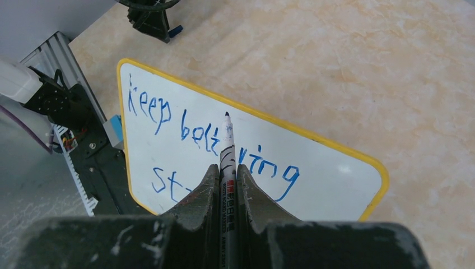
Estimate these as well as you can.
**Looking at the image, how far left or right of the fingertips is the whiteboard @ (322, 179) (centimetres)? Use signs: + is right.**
9.0

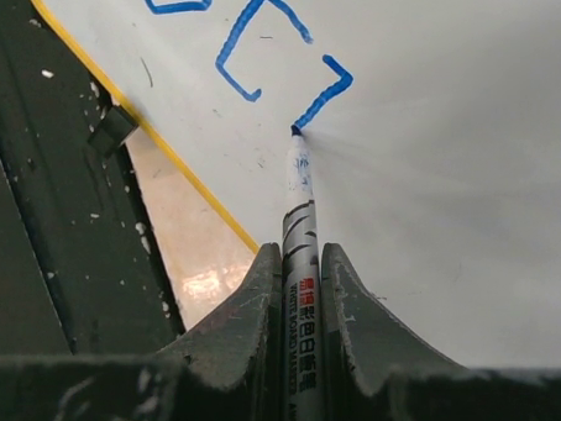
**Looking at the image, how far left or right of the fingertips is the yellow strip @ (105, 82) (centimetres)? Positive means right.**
-9.6

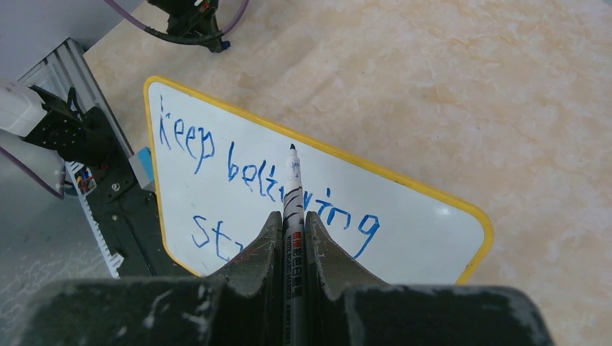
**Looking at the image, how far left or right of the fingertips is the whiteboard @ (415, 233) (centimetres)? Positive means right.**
8.9

